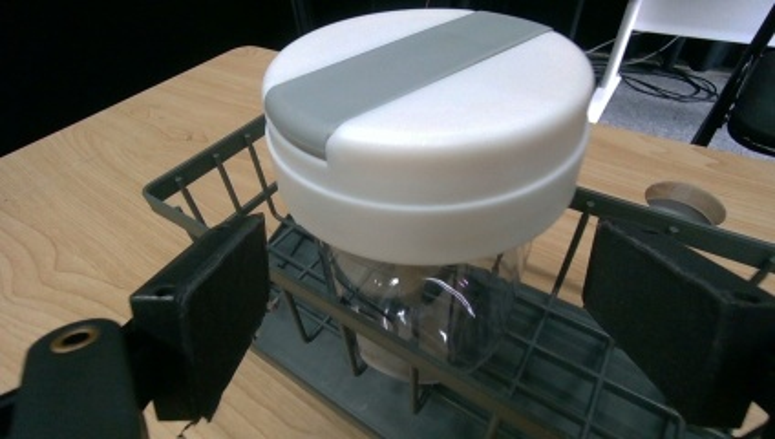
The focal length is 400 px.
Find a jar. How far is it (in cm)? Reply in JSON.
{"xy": [424, 117], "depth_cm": 7.6}
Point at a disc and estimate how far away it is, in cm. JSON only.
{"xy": [472, 121], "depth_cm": 7.5}
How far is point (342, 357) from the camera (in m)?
0.195
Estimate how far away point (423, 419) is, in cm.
17.2
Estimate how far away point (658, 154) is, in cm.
32.6
